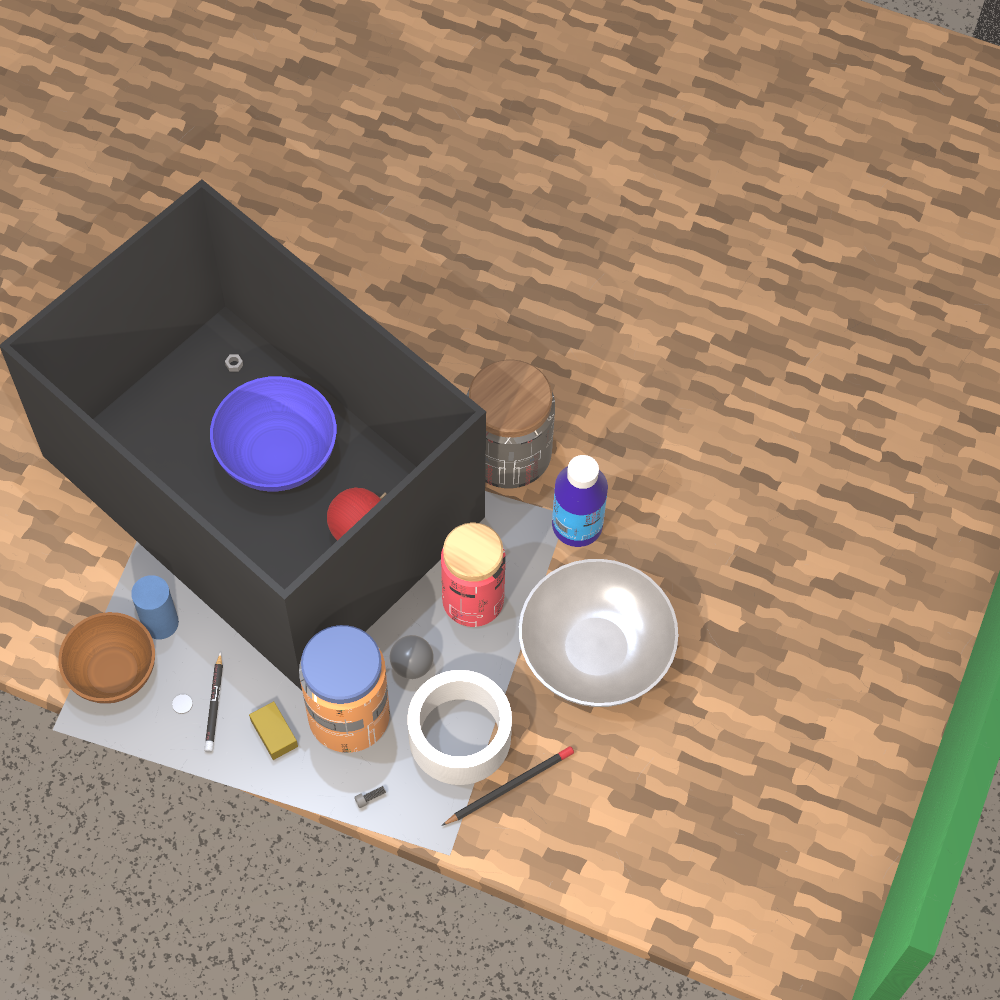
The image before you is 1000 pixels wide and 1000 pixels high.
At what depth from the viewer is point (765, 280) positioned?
2.22 m

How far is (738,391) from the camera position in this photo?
2.16 m

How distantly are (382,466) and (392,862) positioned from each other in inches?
36.95

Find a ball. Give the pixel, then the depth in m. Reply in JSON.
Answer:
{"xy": [411, 657], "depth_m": 1.972}

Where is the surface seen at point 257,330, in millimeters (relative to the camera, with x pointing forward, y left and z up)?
(2173, 257, 180)

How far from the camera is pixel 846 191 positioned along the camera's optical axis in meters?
2.27

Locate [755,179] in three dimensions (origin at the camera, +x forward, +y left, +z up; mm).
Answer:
(2281, -284, 356)

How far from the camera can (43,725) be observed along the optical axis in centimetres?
295.9

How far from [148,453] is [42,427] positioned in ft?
0.42

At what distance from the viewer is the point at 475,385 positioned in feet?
6.62

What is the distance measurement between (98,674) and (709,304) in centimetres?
75.4

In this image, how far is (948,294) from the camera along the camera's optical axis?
87.24 inches

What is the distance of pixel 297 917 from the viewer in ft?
9.31

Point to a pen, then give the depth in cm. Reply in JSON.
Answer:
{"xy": [213, 705], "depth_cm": 198.3}

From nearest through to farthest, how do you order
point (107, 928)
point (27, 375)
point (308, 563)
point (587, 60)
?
point (27, 375), point (308, 563), point (587, 60), point (107, 928)

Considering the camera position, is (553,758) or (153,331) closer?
(553,758)

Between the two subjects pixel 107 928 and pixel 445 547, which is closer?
pixel 445 547

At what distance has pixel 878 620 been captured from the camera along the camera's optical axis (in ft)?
6.70

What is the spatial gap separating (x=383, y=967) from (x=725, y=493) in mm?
1032
